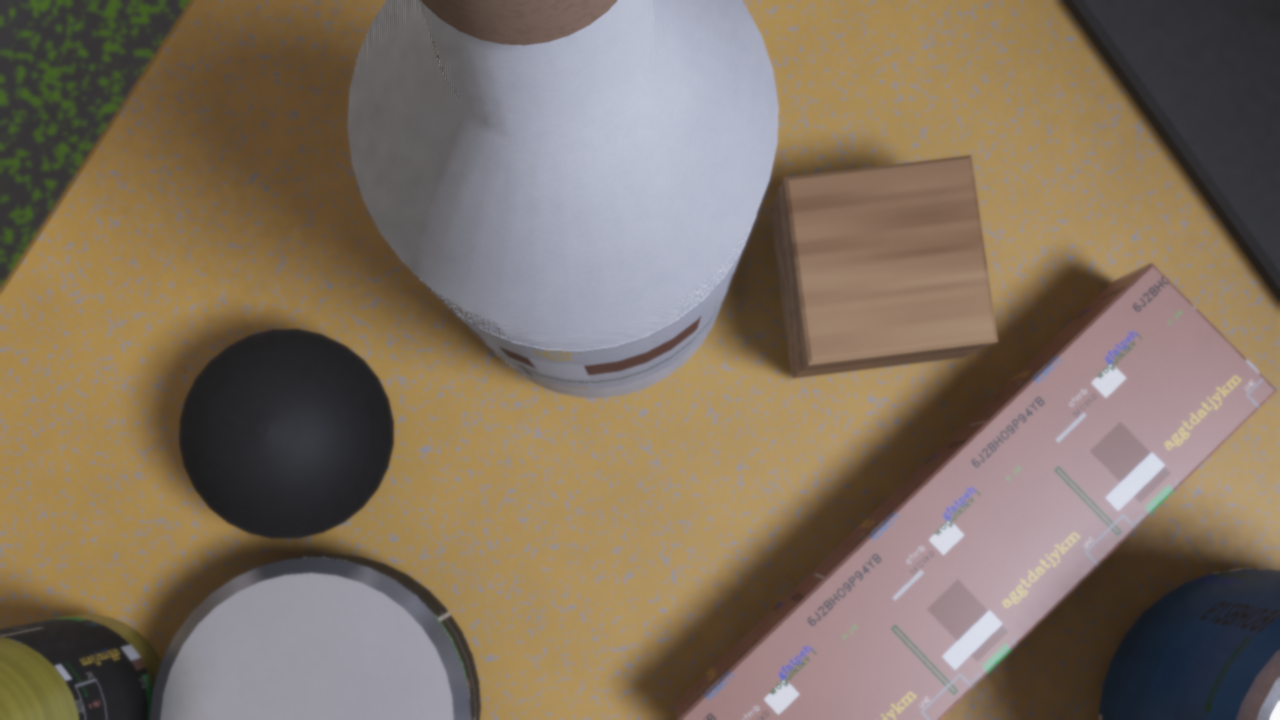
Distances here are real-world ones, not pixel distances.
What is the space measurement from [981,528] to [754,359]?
0.273ft

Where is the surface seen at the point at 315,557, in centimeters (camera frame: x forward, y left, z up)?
(43.4, 8.7, -5.3)

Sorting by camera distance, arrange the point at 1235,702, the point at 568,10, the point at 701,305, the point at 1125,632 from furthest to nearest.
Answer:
1. the point at 1125,632
2. the point at 1235,702
3. the point at 701,305
4. the point at 568,10

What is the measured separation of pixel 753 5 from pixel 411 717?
8.85 inches

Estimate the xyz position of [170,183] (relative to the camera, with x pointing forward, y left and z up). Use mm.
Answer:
(475, 137, 51)

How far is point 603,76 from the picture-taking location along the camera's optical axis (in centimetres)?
21.3

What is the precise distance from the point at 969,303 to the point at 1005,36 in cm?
10.1

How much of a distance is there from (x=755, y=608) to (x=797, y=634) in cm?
3.8

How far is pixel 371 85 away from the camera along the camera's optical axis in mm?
272

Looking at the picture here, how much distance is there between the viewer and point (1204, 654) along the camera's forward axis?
1.288ft

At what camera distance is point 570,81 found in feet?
0.681

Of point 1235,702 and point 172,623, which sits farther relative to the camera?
point 172,623

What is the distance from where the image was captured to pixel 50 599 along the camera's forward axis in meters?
0.464

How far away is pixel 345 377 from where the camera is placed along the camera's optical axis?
42.5 centimetres

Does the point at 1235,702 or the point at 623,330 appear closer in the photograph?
the point at 623,330

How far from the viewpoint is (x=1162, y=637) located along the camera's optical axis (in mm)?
428

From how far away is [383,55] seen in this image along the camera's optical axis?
266 millimetres
